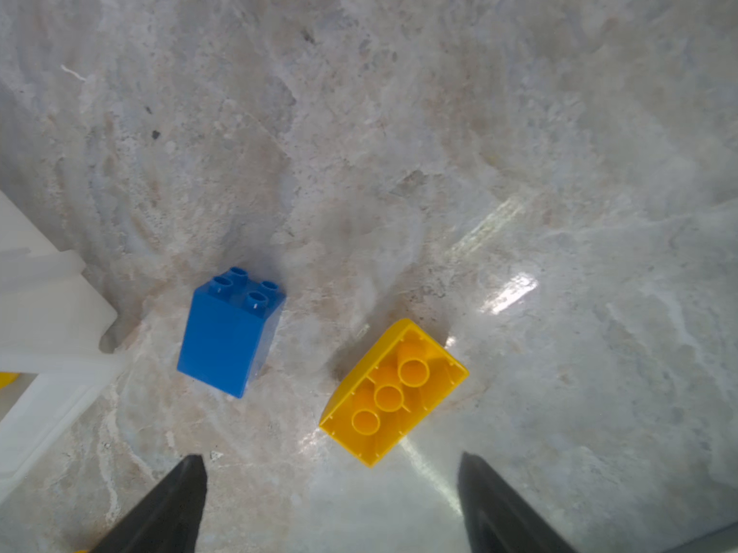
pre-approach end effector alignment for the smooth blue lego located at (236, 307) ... left: 4.3 centimeters and up: 2.3 centimeters
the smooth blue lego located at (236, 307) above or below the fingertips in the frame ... above
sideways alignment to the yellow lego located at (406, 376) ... right: 2.8 centimeters
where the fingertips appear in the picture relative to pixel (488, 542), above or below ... above
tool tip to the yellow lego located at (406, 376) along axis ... 4.8 centimeters
